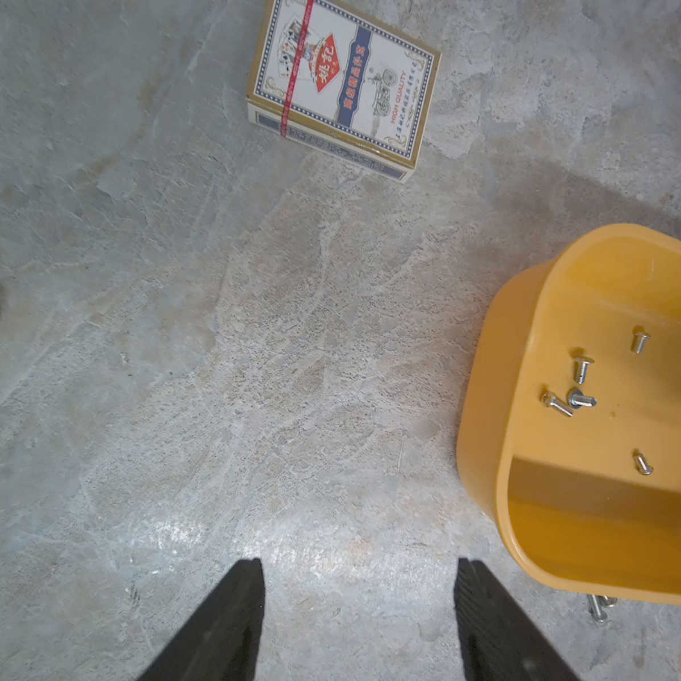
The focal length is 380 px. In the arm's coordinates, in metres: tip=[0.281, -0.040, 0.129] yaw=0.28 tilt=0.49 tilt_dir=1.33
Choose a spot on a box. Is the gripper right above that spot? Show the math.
Box: at (364, 83)
Spot straight below the gripper: (307, 445)
Gap right in the image ≈ 0.027 m
Gap up in the image ≈ 0.172 m
Image right, in the arm's axes = (cos(yaw), sin(yaw)) = (cos(0.28), sin(0.28)) = (0.961, 0.276)
Image up, in the arm's axes = (-sin(yaw), cos(yaw)) = (-0.276, 0.961)
Move = gap right · image right + gap up · image up = 0.027 · (0.961, 0.276) + 0.172 · (-0.276, 0.961) = (-0.022, 0.173) m
Goal = tip + move = (0.281, -0.040) + (-0.022, 0.173) = (0.259, 0.133) m
Distance to move = √((-0.022)² + 0.173²) = 0.174 m
Lined up (within 0.02 m)? 0.174 ≥ 0.02, so no
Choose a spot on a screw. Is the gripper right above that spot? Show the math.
Screw: at (583, 362)
Spot straight below the gripper: (307, 445)
Gap right in the image ≈ 0.172 m
Gap up in the image ≈ 0.040 m
Image right, in the arm's axes = (cos(yaw), sin(yaw)) = (cos(0.28), sin(0.28)) = (0.961, 0.276)
Image up, in the arm's axes = (-sin(yaw), cos(yaw)) = (-0.276, 0.961)
Move = gap right · image right + gap up · image up = 0.172 · (0.961, 0.276) + 0.040 · (-0.276, 0.961) = (0.154, 0.086) m
Goal = tip + move = (0.281, -0.040) + (0.154, 0.086) = (0.435, 0.046) m
Distance to move = √(0.154² + 0.086²) = 0.176 m
Lined up (within 0.02 m)? 0.176 ≥ 0.02, so no
